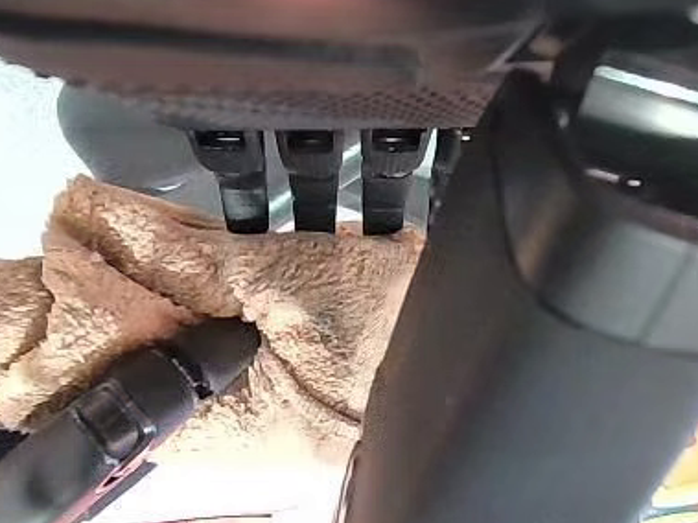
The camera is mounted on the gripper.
shallower of the spot at pixel (244, 150) and the spot at pixel (306, 332): spot at pixel (244, 150)
distance the spot at pixel (306, 332) to the spot at pixel (503, 107) (millimeters): 109
camera distance the spot at pixel (391, 418) minus the spot at pixel (586, 455) (millimeters): 21
